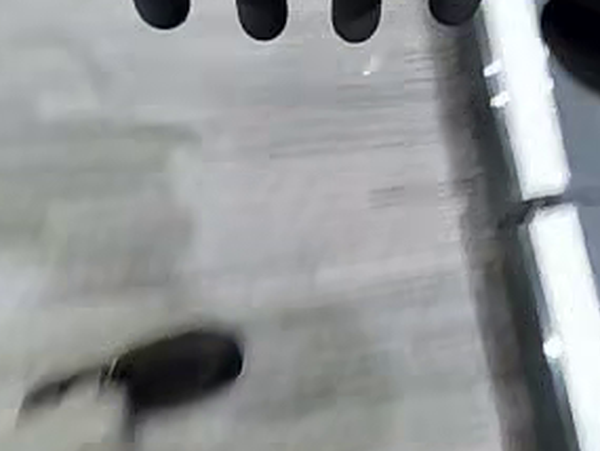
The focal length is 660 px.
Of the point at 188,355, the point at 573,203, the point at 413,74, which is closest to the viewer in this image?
the point at 573,203

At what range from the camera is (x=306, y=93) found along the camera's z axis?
0.67 meters

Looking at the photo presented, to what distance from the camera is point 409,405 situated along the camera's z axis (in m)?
0.63

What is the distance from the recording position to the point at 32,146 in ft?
2.01

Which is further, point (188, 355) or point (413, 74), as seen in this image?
point (413, 74)

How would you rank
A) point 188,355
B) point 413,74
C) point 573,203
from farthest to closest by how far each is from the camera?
point 413,74 → point 188,355 → point 573,203

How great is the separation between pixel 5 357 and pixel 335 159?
13.43 inches

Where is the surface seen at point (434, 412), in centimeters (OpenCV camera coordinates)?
(13.0, 17.9, 63.8)

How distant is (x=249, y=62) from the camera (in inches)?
26.03

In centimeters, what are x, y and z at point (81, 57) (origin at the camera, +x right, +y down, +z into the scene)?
(-20.7, -16.0, 63.2)

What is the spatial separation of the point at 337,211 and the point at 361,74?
0.15 meters

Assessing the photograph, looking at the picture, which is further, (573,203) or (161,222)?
(161,222)

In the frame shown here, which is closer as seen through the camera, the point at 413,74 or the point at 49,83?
the point at 49,83

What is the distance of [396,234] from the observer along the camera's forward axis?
2.163 feet

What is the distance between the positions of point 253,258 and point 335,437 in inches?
7.11

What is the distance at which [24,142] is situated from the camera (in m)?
0.61

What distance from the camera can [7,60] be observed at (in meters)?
0.62

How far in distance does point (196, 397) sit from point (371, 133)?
30.4 cm

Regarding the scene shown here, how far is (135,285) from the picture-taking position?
60.7 centimetres

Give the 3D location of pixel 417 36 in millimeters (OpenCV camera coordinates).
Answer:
(130, -209, 705)

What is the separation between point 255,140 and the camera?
649mm

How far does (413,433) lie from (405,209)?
215mm

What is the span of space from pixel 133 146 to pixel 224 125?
0.09 meters
